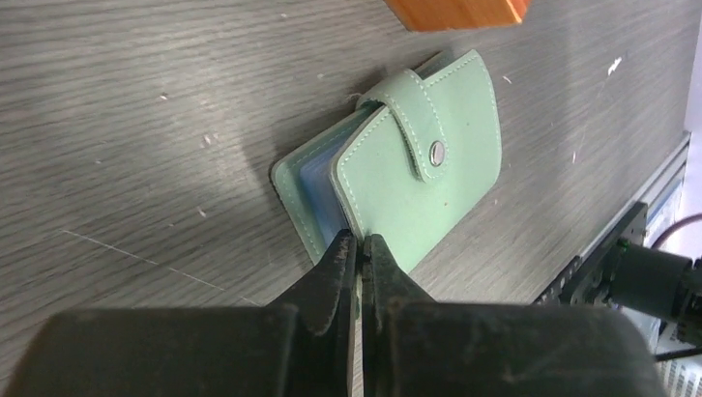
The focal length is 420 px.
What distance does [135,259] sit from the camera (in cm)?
11.9

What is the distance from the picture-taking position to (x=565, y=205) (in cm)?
32.0

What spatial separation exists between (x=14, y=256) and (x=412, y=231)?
0.395ft

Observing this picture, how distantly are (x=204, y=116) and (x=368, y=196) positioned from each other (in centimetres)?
5.6

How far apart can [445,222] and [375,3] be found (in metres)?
0.09

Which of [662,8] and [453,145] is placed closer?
[453,145]

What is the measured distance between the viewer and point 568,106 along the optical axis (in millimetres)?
287

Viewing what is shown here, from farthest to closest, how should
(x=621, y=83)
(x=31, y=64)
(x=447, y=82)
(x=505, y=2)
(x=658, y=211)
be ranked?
1. (x=658, y=211)
2. (x=621, y=83)
3. (x=447, y=82)
4. (x=505, y=2)
5. (x=31, y=64)

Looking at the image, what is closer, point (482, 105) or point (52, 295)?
point (52, 295)

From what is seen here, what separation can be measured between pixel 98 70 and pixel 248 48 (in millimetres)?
42

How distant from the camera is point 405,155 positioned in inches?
5.97

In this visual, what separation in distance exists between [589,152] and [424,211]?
0.24m

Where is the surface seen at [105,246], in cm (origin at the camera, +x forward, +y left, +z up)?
(11.3, 6.6, -1.3)

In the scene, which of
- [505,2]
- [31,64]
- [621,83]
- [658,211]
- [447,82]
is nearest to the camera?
[31,64]

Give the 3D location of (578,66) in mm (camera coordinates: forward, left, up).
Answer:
(284, -160, 93)

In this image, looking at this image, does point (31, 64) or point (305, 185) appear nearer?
point (31, 64)

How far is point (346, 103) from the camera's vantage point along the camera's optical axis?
15.7 cm

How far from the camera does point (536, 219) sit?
29.0cm

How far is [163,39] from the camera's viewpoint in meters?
0.11

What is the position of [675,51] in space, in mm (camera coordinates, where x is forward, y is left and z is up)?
(441, -357, 162)

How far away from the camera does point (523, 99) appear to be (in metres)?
0.24

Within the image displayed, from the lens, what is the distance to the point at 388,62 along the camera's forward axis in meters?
0.17

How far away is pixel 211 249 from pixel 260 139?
39 millimetres
